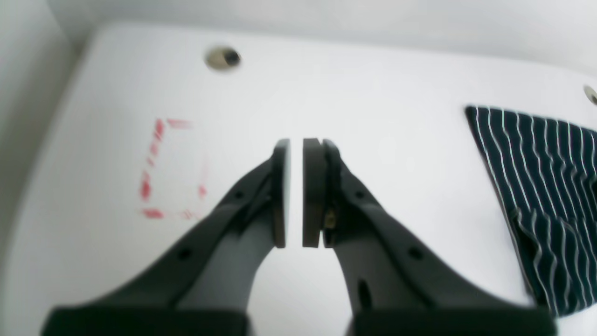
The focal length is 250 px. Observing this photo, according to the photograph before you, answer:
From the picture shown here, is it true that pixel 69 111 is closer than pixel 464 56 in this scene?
Yes

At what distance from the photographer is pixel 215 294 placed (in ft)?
0.212

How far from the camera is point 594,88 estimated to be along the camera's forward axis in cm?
55.1

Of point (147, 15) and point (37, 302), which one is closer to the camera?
point (37, 302)

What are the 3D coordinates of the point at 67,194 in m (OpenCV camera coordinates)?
(-0.315, 0.032, 0.334)

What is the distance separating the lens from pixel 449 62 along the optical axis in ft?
1.730

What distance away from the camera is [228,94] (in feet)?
1.417

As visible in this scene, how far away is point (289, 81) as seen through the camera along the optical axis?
0.458 m

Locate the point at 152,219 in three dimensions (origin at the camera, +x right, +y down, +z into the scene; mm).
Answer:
(-200, 65, 333)

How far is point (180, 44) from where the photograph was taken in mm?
469

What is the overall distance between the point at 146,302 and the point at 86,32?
0.652 metres

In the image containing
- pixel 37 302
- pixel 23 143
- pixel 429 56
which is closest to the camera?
pixel 37 302

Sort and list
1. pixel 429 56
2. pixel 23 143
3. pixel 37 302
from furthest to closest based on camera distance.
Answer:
pixel 429 56 > pixel 23 143 > pixel 37 302

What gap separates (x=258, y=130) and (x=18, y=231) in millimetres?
330

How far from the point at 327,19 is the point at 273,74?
0.163 meters

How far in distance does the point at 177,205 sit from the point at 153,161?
0.261 feet

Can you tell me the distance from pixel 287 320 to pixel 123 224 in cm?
24.2

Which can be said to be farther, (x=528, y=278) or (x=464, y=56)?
(x=464, y=56)

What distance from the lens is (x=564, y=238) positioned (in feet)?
1.262

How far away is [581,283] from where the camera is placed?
14.17 inches

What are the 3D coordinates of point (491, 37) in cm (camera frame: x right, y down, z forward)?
(39.8, -28.2, 53.0)

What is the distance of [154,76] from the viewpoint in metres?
0.431

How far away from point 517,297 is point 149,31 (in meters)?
0.742
